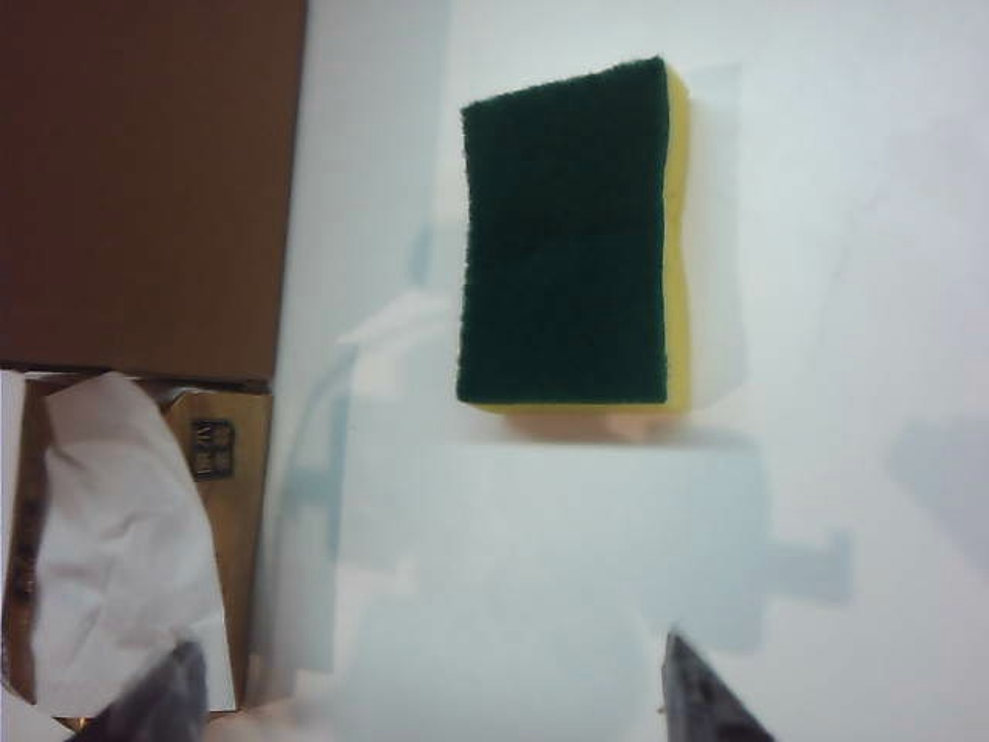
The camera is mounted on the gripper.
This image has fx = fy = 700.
[INFO] approach-axis distance from the gripper tips to the sponge seen at [574, 231]: 14.5 centimetres
[INFO] the sponge seen at [574, 231] horizontal offset from tool tip: right: 2.8 centimetres
[INFO] wrist image vertical delta from the gripper axis to the sponge seen at [574, 231]: up: 0.5 centimetres
